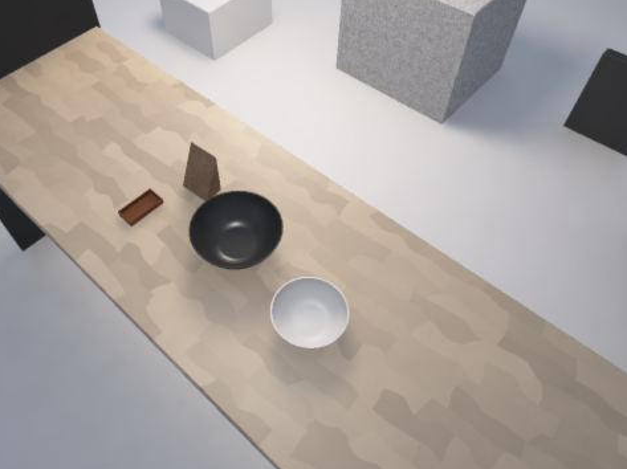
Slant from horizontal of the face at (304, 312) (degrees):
0
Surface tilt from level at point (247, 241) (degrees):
0
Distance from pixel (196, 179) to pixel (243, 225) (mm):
151
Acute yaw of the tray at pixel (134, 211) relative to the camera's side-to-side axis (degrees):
48
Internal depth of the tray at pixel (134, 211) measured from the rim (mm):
11
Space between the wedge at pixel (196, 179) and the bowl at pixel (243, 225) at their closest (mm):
48
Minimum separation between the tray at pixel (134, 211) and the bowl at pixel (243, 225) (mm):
117
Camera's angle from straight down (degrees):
35
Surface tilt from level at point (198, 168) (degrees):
66
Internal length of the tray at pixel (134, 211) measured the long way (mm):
84
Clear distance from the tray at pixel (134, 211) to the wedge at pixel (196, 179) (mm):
60
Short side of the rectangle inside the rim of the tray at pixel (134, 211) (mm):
40
